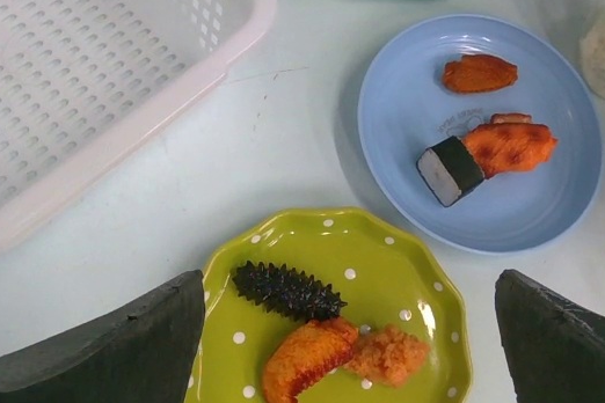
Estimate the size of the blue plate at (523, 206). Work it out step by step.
Real size ≈ 19.7 cm
Edges: (414, 26), (547, 241)
Size in the image = √((547 - 414)² + (241 - 26)²) = 253 px
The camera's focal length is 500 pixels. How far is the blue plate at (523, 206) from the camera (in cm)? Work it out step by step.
Depth = focal length × real size / size in the image = 500 × 19.7 / 253 = 38.9 cm
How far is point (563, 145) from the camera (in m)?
0.41
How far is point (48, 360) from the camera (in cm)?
8.3
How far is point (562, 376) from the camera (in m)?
0.10
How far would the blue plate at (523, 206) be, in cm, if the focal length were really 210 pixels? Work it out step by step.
Depth = focal length × real size / size in the image = 210 × 19.7 / 253 = 16.4 cm
